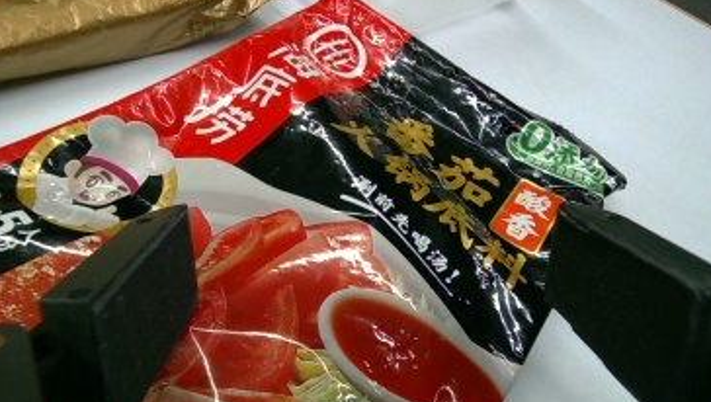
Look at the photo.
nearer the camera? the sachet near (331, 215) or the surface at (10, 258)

The surface at (10, 258)

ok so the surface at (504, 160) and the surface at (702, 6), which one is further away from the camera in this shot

The surface at (702, 6)

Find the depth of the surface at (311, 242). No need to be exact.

~111 mm

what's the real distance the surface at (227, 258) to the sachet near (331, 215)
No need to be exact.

~30 mm

